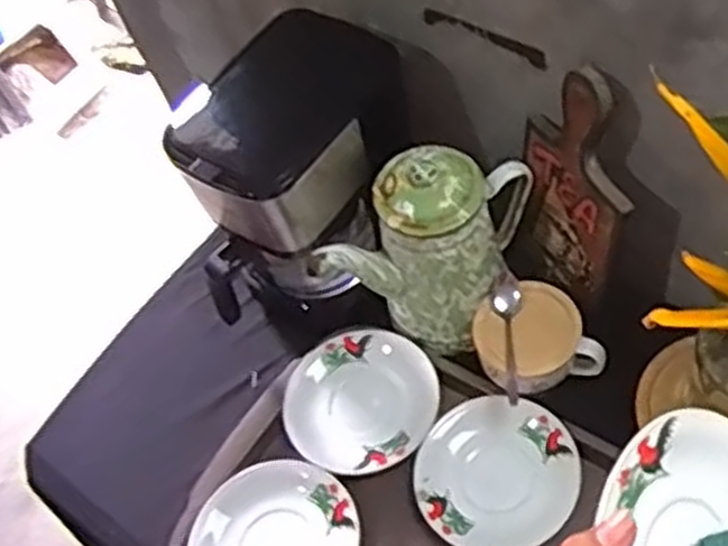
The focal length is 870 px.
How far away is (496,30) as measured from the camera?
2.364ft

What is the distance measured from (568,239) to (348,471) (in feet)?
0.950

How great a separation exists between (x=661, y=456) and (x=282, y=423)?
1.599 feet

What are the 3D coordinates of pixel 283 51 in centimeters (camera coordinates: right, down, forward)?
(-6.6, -19.0, 76.7)

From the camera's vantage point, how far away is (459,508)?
759 mm

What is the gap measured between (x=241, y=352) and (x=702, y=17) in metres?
0.546

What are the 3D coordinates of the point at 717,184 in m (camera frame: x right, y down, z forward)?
(0.309, -0.078, 0.730)

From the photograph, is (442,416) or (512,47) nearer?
(512,47)

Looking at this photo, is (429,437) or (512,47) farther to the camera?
(429,437)

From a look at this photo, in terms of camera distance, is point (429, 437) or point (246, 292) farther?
point (246, 292)

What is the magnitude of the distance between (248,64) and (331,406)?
0.319 metres

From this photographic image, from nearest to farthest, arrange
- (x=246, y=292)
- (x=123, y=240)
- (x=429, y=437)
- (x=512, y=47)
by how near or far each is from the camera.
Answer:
(x=512, y=47) < (x=429, y=437) < (x=246, y=292) < (x=123, y=240)

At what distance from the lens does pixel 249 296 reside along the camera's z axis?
0.918 m

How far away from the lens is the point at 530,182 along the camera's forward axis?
2.626ft

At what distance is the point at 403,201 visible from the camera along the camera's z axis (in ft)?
2.391

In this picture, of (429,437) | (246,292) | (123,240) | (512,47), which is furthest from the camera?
(123,240)

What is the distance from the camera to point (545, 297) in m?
0.786

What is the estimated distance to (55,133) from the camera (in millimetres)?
2102

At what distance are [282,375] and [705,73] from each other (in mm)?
474

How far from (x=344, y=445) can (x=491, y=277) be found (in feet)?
0.671

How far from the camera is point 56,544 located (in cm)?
145.3

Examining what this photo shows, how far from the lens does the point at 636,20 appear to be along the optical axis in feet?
2.034

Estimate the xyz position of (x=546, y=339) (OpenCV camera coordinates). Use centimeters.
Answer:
(16.6, 6.0, 77.7)
